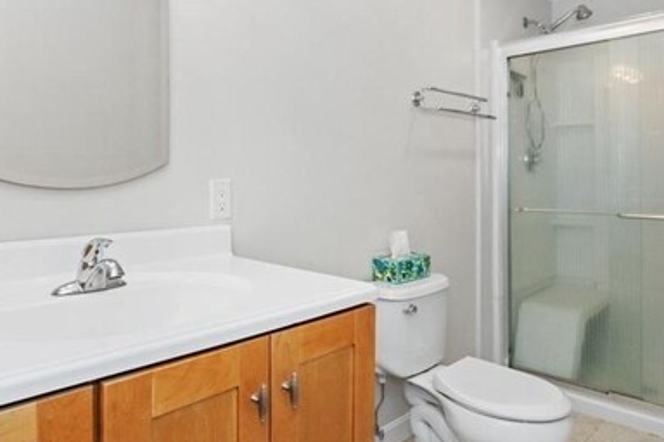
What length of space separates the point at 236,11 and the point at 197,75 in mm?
250

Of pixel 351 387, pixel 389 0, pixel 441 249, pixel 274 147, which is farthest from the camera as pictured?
pixel 441 249

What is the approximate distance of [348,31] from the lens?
185 centimetres

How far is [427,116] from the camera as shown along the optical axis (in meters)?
2.27

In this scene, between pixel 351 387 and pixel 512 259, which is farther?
pixel 512 259

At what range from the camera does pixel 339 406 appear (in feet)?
3.55

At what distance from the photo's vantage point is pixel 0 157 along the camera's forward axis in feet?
3.48

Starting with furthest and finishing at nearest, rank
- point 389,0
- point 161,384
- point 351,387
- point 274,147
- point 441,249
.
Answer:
point 441,249
point 389,0
point 274,147
point 351,387
point 161,384

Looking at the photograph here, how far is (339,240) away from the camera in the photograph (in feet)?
6.12

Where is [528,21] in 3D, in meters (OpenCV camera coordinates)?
(1.09, -1.13, 2.93)

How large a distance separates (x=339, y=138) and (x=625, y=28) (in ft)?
4.70

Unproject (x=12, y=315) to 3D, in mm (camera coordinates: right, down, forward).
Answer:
(-602, 177, 934)

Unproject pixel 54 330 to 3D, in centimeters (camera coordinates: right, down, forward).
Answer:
(-54, 21, 98)

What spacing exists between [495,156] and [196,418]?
2.21 m

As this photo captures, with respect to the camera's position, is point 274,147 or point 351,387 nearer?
point 351,387

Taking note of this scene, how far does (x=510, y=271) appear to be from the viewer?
2723 millimetres

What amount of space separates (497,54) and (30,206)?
226cm

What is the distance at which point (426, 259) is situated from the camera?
201 centimetres

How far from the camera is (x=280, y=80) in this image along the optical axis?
163 cm

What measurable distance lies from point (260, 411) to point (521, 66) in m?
2.29

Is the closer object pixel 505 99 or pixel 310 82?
pixel 310 82

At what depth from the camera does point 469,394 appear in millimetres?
1745

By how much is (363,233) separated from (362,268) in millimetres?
128
